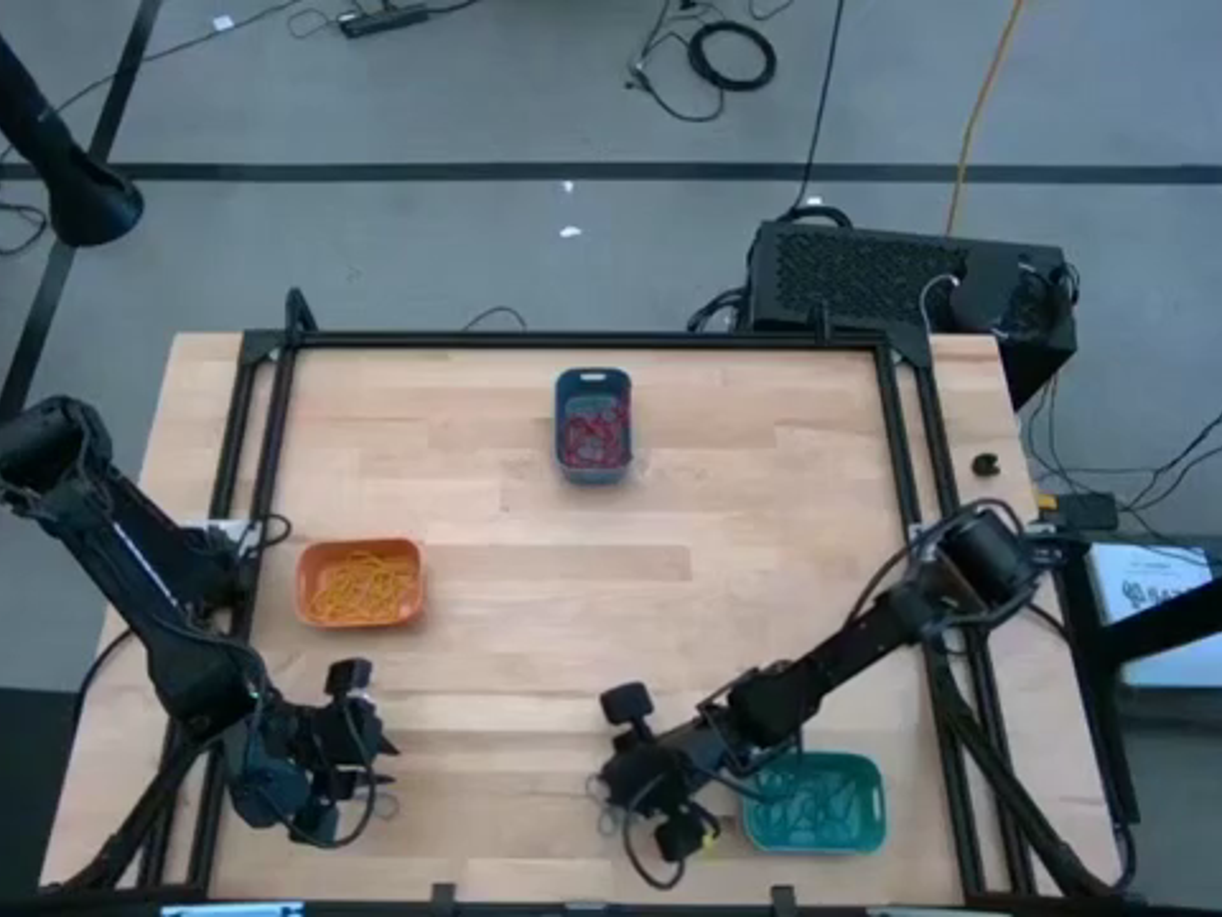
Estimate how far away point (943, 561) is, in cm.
89.7
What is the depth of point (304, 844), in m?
0.764
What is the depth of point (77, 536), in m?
0.661
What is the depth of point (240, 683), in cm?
71.2
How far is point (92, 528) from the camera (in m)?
0.664
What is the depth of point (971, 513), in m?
0.685
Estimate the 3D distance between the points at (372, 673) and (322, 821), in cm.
15.0
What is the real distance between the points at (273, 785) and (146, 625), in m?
0.173
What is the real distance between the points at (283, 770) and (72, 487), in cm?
29.2
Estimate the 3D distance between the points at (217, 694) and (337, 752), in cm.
12.6
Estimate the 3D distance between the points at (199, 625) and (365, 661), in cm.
19.0
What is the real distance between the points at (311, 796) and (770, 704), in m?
0.453
